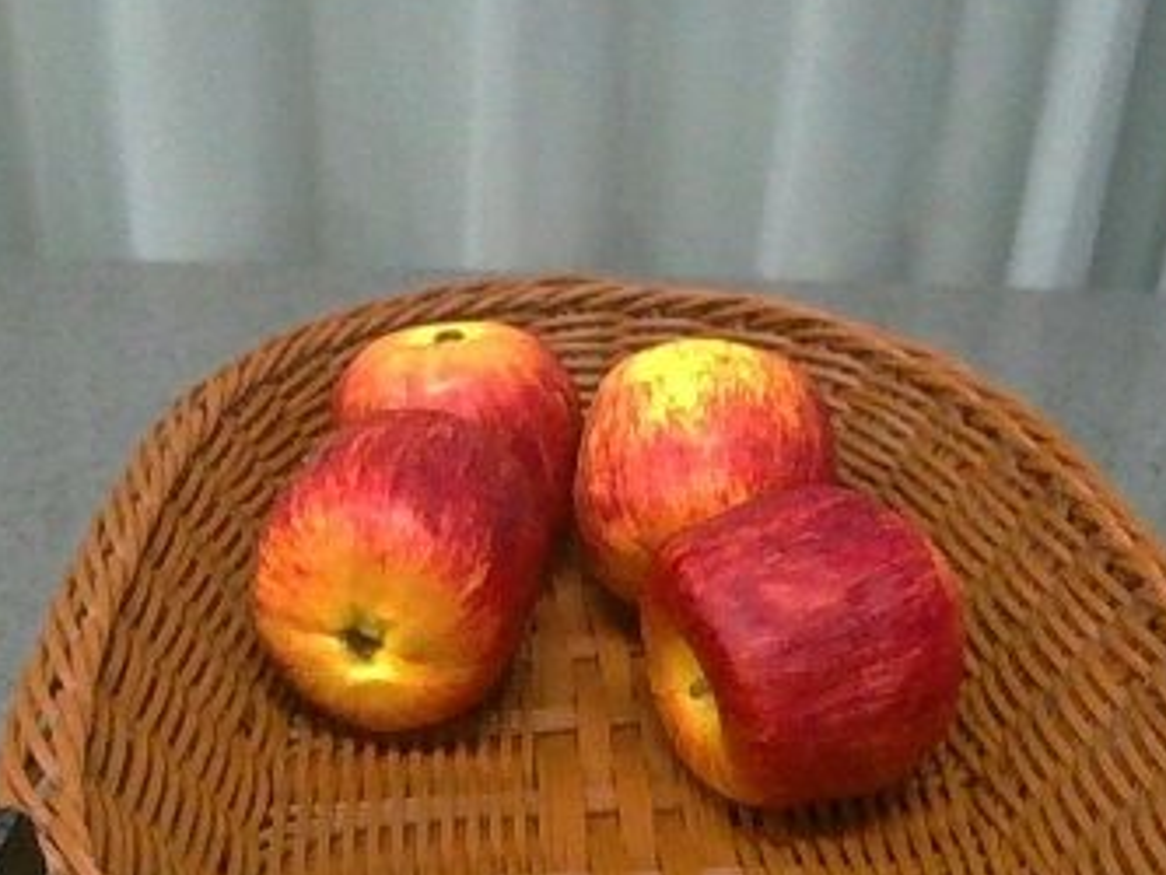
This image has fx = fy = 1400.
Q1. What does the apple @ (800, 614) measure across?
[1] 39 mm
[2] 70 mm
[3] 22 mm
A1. 2

